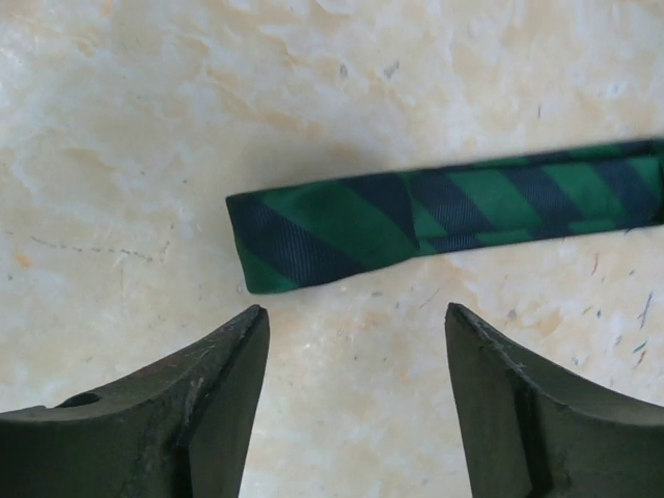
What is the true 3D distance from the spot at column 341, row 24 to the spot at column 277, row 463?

9 inches

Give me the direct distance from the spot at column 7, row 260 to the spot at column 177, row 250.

3 inches

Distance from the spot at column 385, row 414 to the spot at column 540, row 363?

7 inches

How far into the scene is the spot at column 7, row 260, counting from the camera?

8 inches

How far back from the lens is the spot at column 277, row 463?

9 inches

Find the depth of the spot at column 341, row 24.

9 inches

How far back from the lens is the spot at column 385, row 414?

10 inches

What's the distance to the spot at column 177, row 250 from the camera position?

9 inches

